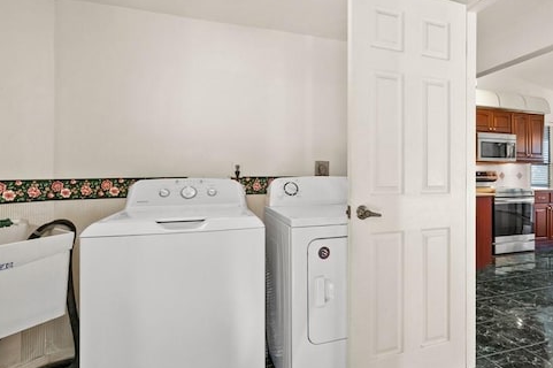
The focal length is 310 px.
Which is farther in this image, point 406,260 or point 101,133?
point 101,133

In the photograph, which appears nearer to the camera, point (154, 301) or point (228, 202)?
point (154, 301)

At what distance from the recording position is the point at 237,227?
4.44ft

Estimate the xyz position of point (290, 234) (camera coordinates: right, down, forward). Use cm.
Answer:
(7, 23, 144)

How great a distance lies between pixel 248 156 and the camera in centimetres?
233

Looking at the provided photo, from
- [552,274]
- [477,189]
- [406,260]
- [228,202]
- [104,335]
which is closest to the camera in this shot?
[104,335]

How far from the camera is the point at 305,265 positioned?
146cm

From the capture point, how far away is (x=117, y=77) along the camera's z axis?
7.00 ft

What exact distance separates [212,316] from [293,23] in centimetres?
201

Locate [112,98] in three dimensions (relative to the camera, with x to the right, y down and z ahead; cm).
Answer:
(-108, -57, 213)

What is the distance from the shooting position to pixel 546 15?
6.75 feet

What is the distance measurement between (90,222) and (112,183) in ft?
0.92

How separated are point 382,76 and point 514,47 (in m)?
1.75

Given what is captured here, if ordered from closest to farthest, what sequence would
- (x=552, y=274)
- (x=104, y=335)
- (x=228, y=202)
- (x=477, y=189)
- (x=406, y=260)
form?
(x=104, y=335) < (x=406, y=260) < (x=228, y=202) < (x=552, y=274) < (x=477, y=189)

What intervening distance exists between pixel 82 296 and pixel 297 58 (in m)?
2.04

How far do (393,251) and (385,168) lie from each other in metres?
0.42

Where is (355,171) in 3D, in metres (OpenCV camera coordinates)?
(0.38, -0.06, 1.42)

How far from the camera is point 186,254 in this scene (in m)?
1.31

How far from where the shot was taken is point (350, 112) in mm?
1421

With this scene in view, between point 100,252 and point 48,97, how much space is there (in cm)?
134

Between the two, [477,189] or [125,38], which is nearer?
[125,38]

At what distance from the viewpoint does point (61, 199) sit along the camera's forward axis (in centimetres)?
206

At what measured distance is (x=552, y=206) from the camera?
4340 millimetres
